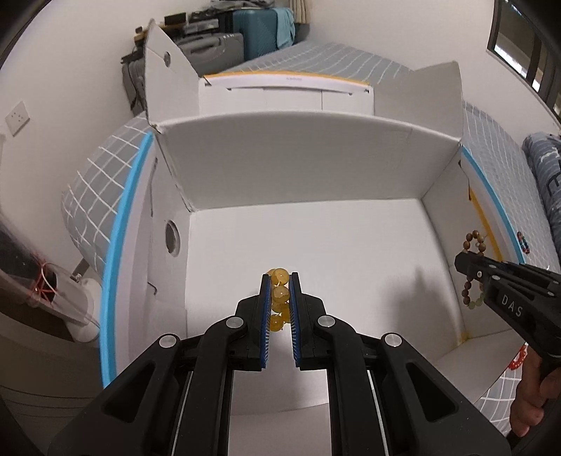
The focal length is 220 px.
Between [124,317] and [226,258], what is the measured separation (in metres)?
0.136

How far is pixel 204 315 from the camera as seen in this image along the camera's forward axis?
7.35 inches

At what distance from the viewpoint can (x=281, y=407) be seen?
148 millimetres

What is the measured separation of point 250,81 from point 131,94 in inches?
23.18

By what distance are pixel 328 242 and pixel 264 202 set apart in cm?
8.6

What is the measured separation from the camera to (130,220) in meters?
0.106

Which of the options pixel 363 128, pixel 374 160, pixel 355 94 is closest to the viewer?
pixel 363 128

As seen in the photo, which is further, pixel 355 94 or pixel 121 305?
pixel 355 94

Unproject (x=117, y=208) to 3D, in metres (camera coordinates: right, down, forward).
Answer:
(-0.228, -0.031, 0.241)

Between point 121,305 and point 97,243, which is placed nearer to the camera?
point 121,305

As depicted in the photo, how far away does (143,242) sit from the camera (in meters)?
0.120

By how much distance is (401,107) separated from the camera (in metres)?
0.285

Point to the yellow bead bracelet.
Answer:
(279, 293)

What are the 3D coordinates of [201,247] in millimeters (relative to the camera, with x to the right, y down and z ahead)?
(-82, 19, 220)

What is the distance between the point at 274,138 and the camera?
172 millimetres

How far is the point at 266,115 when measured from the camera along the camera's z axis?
0.152 meters

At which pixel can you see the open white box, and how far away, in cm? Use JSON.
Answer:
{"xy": [316, 168], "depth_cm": 21.0}

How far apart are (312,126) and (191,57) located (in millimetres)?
670

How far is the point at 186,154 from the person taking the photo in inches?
6.63
